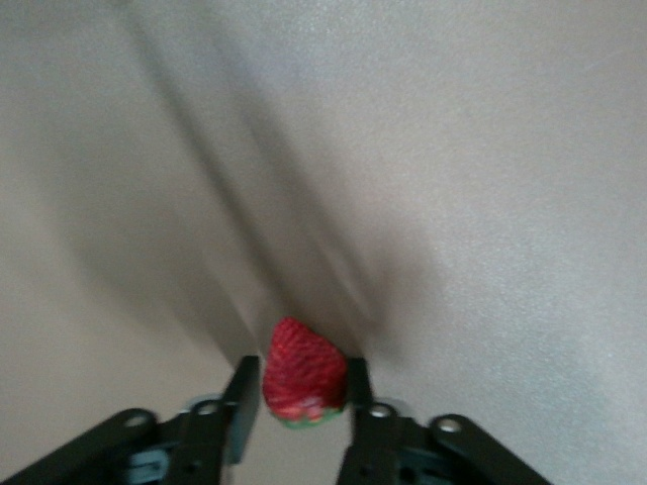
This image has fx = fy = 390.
Relative to the camera, is the surface at [101, 200] farther off than the surface at [465, 115]?
yep
How far is the surface at [536, 139] to the small red strawberry at [301, 359]? Reply in plain English.
It's about 10.7 centimeters.
Who is nearer to the camera, the surface at [531, 221] or the surface at [526, 458]? Reply in plain English.
Pretty sure it's the surface at [531, 221].
Tell me how far into the scene the surface at [536, 139] sits, measured from the camera. Reply in plain English.
Estimated at 12.6 centimeters.
i need the depth for the small red strawberry at [301, 359]
Reply in plain English.
Close to 13.6 centimeters.
Looking at this photo, what's the depth of the surface at [404, 470]? Reply in plain English.
It's about 10.6 centimeters away.
